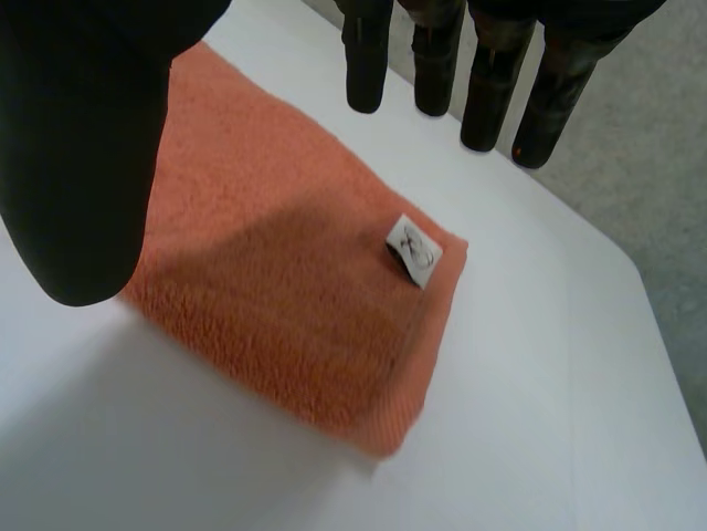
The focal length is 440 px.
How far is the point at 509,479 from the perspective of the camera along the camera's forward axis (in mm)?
190

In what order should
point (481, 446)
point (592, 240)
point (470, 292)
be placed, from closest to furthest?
point (481, 446)
point (470, 292)
point (592, 240)

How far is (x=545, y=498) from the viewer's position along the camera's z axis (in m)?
0.195

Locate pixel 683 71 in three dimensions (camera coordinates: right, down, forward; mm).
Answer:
(386, -220, 499)

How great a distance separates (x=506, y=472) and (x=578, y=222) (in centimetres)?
47.3

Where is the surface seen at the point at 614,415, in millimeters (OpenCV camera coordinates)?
(171, 99, 277)

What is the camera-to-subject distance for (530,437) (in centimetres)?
21.7

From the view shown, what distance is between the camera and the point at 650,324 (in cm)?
44.3

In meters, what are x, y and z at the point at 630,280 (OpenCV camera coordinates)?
(0.339, 0.022, 0.521)

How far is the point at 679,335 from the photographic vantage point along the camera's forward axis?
628mm

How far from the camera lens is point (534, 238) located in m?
0.432

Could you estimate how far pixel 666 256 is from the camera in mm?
590

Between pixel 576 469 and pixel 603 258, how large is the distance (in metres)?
0.375

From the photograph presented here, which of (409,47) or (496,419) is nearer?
(496,419)

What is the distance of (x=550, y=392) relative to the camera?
25.4 centimetres

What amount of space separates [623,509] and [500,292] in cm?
13.9

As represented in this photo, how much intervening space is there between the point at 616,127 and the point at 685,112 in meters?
0.070

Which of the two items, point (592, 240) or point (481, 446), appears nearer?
point (481, 446)

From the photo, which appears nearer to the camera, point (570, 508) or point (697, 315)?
point (570, 508)

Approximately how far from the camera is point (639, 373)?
34.4cm

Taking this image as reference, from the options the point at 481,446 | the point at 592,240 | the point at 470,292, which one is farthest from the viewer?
the point at 592,240

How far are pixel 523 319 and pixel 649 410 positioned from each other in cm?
12.0

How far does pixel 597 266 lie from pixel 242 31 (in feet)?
1.476
